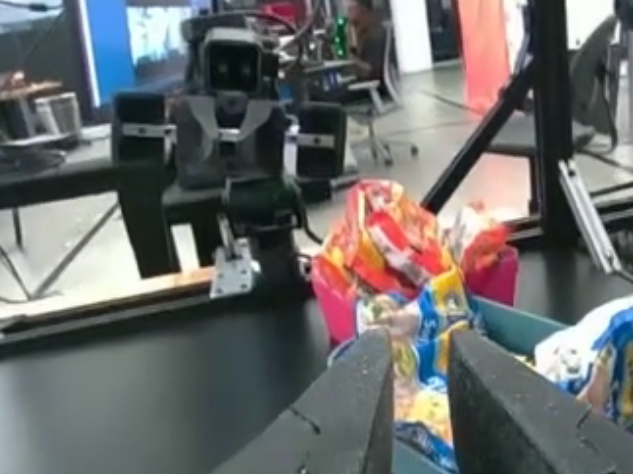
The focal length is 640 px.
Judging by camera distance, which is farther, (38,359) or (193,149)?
(38,359)

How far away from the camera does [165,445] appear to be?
0.523m

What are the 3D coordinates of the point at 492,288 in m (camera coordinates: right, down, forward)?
(0.170, 0.050, 0.601)

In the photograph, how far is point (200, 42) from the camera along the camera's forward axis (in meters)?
0.562

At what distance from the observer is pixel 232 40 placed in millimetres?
519

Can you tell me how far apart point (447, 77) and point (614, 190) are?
4126 millimetres

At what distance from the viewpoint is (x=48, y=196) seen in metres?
1.151

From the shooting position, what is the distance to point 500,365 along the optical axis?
87 mm

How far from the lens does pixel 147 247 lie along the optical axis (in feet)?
3.893

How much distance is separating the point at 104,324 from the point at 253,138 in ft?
1.250

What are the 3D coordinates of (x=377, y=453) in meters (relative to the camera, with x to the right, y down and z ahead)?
(0.007, 0.025, 0.072)

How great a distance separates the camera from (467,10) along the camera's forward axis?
468.8 cm

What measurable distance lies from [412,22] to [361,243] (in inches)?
173.78

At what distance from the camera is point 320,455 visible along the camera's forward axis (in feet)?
0.208

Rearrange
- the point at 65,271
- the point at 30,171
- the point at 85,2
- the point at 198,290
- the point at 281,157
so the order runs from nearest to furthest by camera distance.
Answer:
the point at 281,157, the point at 198,290, the point at 85,2, the point at 30,171, the point at 65,271

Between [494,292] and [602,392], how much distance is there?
0.309 metres

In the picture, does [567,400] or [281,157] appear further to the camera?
[281,157]

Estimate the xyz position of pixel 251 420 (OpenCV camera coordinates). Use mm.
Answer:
(-53, 153, 534)

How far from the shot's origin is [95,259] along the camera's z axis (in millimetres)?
3837

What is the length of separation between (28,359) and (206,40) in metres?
0.431

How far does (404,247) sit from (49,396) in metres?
0.377

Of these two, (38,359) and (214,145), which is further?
(38,359)

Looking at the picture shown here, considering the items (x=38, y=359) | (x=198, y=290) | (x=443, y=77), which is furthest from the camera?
(x=443, y=77)
